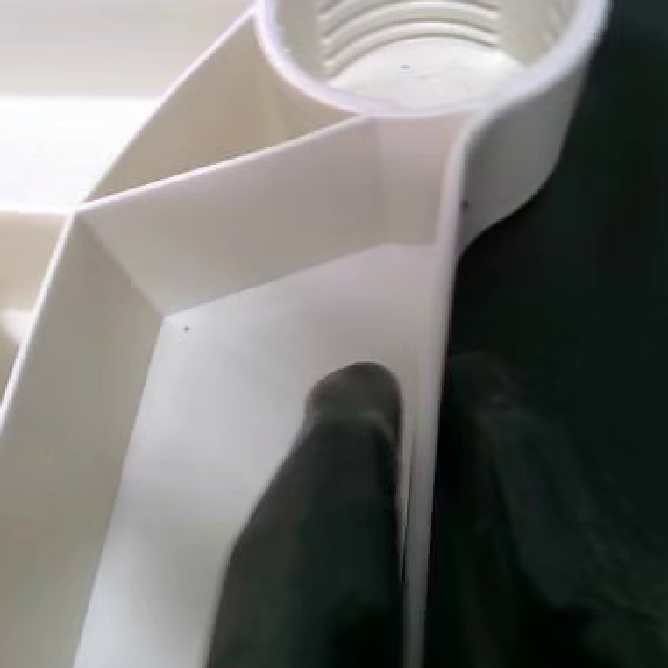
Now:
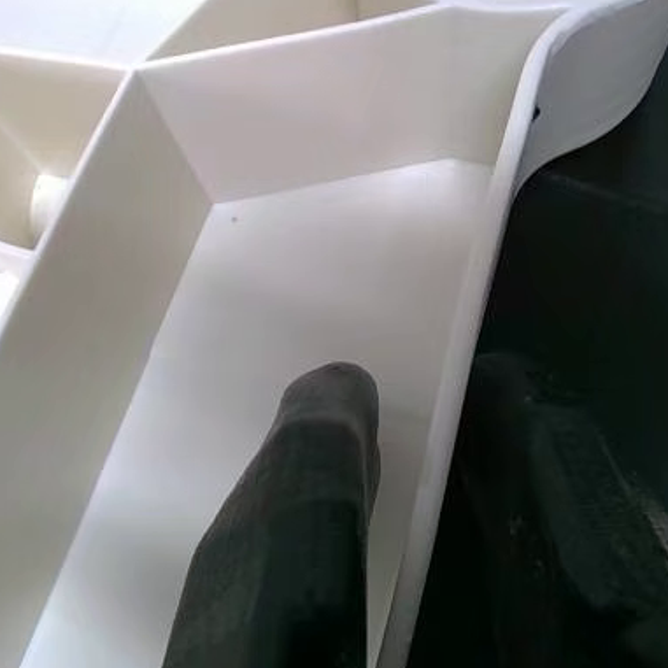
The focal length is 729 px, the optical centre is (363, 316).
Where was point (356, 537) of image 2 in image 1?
on the gripper
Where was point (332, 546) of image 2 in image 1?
on the gripper
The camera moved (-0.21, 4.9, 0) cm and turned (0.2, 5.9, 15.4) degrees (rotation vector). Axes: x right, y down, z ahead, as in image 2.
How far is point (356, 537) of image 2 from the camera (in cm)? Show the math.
Match in image 1: it moves with the camera, so can't triangulate
Depth by eye ≈ 6.5 cm
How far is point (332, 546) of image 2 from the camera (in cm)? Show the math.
Match in image 1: it moves with the camera, so can't triangulate
Depth by eye ≈ 6.2 cm
